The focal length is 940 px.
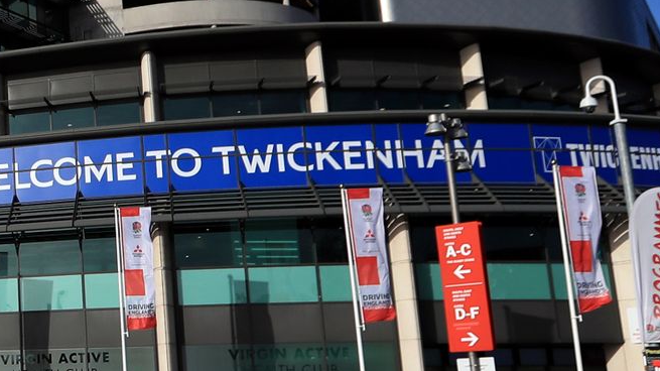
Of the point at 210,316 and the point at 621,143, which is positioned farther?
the point at 210,316

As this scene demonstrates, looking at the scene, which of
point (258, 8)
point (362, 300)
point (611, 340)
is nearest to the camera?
point (362, 300)

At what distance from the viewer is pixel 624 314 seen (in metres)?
34.9

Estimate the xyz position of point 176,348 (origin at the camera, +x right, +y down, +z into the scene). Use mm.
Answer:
(-5251, 5606, 31871)

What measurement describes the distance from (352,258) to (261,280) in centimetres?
472

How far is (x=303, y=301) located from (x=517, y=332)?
7474 millimetres

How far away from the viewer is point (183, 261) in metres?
32.8

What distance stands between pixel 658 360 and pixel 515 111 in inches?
823

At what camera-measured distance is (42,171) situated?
110 feet

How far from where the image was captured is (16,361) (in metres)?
32.1

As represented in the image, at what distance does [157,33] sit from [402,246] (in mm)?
12437

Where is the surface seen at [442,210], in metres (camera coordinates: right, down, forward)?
(3.74, 0.87, 33.31)

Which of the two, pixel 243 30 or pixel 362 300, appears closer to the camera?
pixel 362 300

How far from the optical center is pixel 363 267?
2941 cm

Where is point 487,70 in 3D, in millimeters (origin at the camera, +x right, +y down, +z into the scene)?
(6189, -4630, 40187)

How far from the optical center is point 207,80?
122 feet

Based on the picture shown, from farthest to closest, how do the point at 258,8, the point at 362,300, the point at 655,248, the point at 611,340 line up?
the point at 258,8 → the point at 611,340 → the point at 362,300 → the point at 655,248

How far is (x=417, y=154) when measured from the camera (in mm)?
34786

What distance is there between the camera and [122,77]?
3687 cm

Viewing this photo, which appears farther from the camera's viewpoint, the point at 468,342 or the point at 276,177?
the point at 276,177

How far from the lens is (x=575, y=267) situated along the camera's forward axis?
2972 cm

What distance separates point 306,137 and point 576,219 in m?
9.53

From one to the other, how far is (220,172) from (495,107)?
12924 mm
